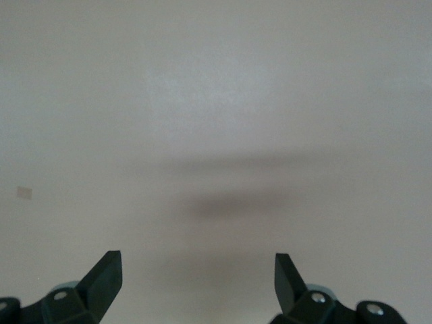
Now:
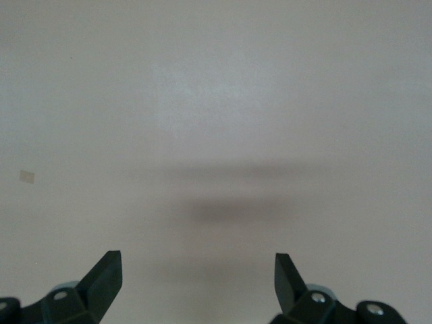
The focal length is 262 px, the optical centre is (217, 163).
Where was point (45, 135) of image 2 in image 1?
[40, 150]
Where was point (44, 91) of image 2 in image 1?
[37, 106]
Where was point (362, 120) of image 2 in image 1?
[359, 120]
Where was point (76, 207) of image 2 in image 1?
[75, 221]
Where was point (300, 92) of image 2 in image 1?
[295, 95]
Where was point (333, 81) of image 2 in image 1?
[328, 82]
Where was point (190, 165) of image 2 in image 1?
[188, 173]
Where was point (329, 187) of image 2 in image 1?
[329, 189]
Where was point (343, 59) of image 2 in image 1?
[338, 59]
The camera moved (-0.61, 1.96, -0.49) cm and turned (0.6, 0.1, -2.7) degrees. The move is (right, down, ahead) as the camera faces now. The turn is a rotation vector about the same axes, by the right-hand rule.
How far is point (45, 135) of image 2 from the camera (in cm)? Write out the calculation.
Match in image 1: (40, 150)
Lens distortion: small
Without the rotation = (40, 150) rotated by (-0.6, -0.1, 2.7) degrees = (40, 144)
Parallax in y = 144 − 135 = 9 px, too small to triangulate
Depth by eye ≈ 52.7 cm
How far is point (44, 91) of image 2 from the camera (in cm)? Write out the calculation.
Match in image 1: (37, 106)
Lens distortion: small
Without the rotation = (37, 106) rotated by (-0.6, -0.1, 2.7) degrees = (40, 100)
Parallax in y = 100 − 91 = 9 px, too small to triangulate
Depth by eye ≈ 51.4 cm
